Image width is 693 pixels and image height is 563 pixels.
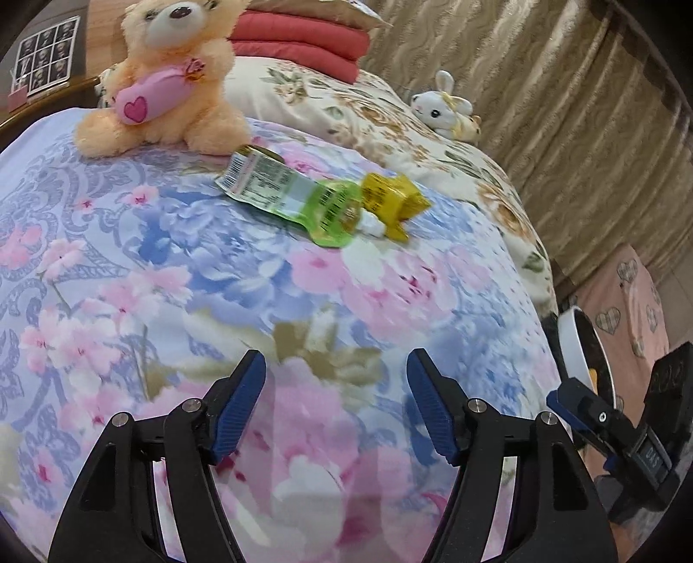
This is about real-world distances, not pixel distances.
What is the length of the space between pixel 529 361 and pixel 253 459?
0.27 m

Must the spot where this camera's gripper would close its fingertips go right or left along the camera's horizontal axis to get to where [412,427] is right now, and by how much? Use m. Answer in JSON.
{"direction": "right", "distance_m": 0.047}

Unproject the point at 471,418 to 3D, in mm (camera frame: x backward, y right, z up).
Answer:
(-67, 43, -41)

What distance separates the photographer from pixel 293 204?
20.6 cm

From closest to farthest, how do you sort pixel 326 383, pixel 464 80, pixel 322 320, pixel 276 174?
1. pixel 326 383
2. pixel 322 320
3. pixel 276 174
4. pixel 464 80

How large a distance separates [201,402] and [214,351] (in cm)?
5.6

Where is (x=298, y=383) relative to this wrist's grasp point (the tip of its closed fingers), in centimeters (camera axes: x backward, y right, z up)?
(-0.2, -1.8, -1.7)

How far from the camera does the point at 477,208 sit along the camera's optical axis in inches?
16.96

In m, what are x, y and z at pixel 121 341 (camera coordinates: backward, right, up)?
(-0.105, -0.112, -0.030)

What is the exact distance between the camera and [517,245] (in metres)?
0.43

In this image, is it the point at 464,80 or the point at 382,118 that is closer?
the point at 382,118

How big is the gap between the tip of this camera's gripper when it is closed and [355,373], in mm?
28

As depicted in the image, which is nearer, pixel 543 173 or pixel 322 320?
pixel 322 320

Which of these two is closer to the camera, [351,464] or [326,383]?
[351,464]

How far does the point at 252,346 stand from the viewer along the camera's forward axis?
135 mm

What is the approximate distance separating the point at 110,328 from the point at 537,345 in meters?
0.38

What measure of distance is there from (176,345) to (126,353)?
3.0 cm

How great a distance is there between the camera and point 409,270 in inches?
9.04

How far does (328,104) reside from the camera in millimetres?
433

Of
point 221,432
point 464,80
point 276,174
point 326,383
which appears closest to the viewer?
point 221,432

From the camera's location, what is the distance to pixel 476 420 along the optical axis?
0.214 feet

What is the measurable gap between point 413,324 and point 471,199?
1.201ft

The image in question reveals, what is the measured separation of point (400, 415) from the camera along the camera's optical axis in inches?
5.54

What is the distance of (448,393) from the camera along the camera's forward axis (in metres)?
0.08

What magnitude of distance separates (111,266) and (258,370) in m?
0.12

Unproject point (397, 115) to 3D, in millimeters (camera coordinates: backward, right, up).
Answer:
(-530, 151, 402)

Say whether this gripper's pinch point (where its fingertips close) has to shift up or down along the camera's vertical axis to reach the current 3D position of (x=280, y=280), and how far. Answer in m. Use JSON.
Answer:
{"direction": "up", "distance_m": 0.038}
